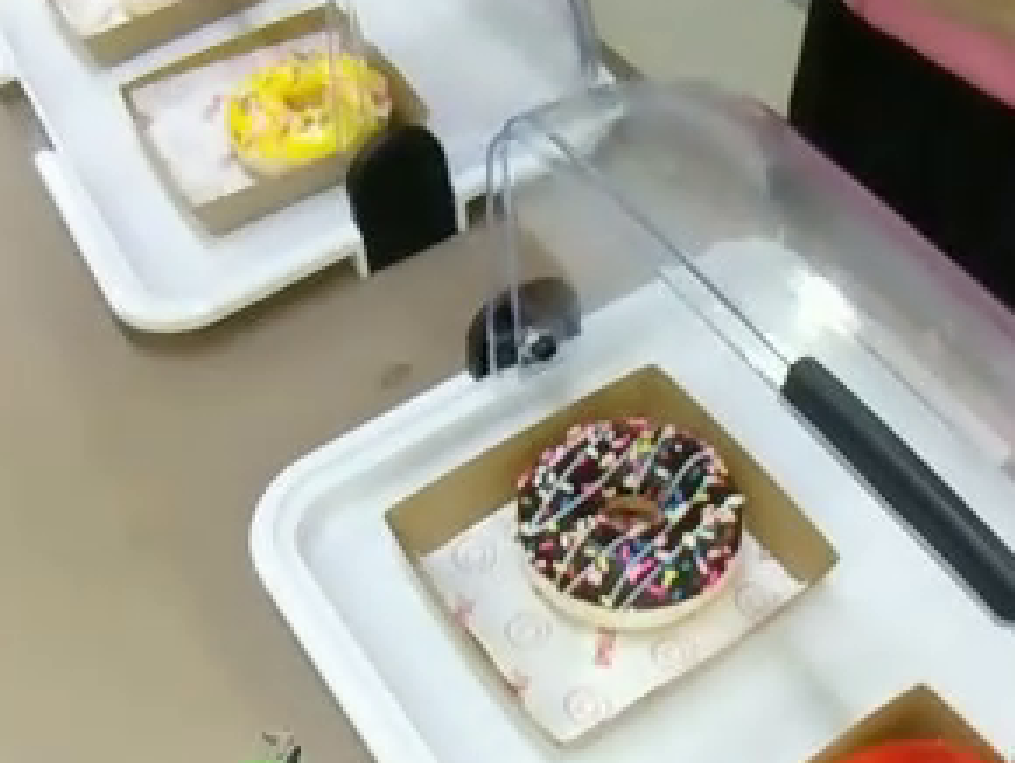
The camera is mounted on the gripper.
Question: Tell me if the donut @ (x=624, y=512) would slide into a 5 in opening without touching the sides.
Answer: Yes

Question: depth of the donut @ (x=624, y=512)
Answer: Roughly 20.4 in.

